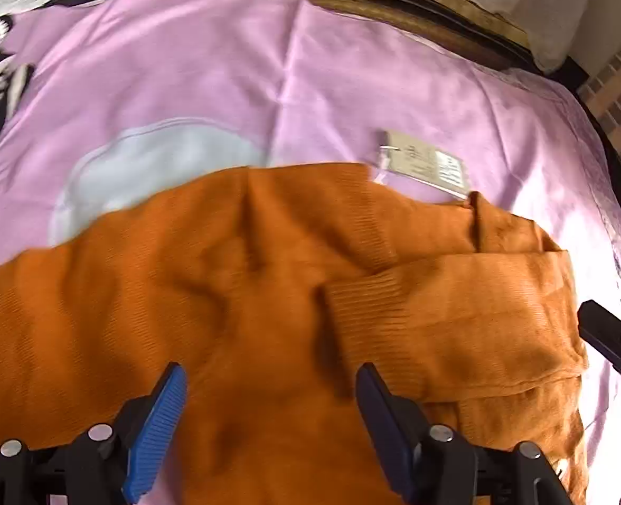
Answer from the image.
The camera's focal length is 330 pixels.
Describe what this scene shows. An orange knit garment lies on a pink-purple fabric surface that has a pale rounded patch on it. A small tag sticks out past the garment's upper edge. Dark gripper fingers, one with a blue ridged pad, reach in from the bottom of the view.
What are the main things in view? Orange knit garment, tag, pink-purple fabric, gripper fingers
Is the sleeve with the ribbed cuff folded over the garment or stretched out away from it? Folded over the garment
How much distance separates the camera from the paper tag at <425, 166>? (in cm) Looking through the camera, the paper tag at <425, 166> is about 26.3 cm away.
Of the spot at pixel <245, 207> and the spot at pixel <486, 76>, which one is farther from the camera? When the spot at pixel <486, 76> and the spot at pixel <245, 207> are compared by camera distance, the farther is the spot at pixel <486, 76>.
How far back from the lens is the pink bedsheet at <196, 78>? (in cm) The estimated depth of the pink bedsheet at <196, 78> from the camera is 25.0 cm.
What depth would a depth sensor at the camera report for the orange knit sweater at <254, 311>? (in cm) Seen from the camera, the orange knit sweater at <254, 311> lies at a depth of 15.0 cm.
